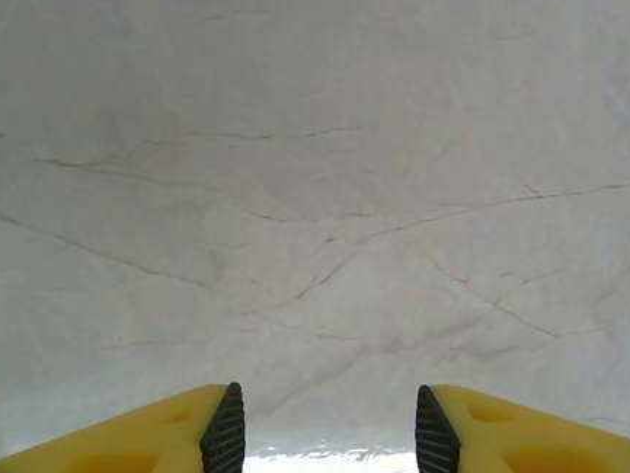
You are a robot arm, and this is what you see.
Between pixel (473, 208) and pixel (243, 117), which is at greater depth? Pixel (473, 208) is further away.
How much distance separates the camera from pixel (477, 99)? About 0.18 m.
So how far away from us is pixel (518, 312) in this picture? It's 0.20 m away.
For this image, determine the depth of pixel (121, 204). Maybe 0.15 m.
